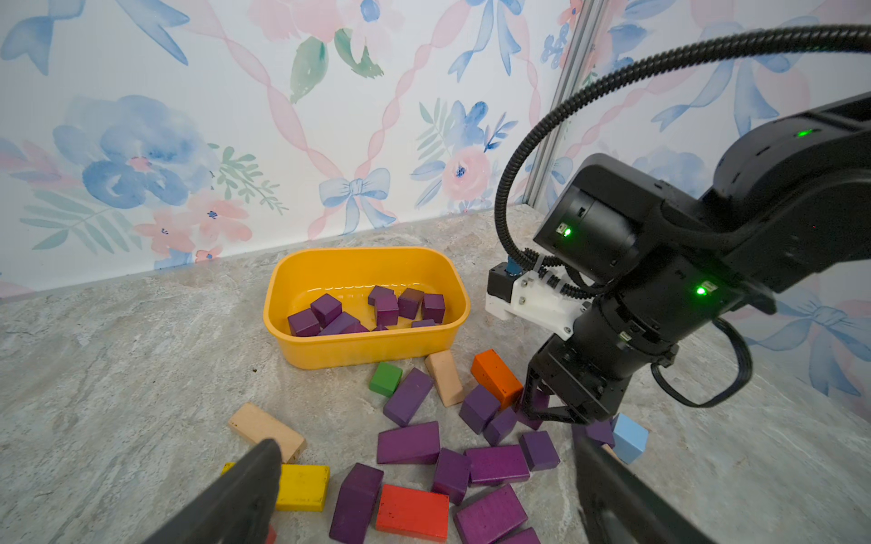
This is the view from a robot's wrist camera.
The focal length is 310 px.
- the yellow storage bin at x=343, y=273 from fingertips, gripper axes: left: 12.9 centimeters, down: 11.5 centimeters and forward: 34.8 centimeters
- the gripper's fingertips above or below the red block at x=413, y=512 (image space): above
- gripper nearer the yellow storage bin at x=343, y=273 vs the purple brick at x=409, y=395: the purple brick
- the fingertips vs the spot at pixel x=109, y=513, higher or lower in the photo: higher
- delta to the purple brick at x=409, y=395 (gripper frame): left: 2.2 centimeters, down: 17.6 centimeters and forward: 18.4 centimeters
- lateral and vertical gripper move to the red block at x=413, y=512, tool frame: left: 1.4 centimeters and down: 19.6 centimeters
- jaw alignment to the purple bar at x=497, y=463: right: 6.6 centimeters and down: 19.9 centimeters
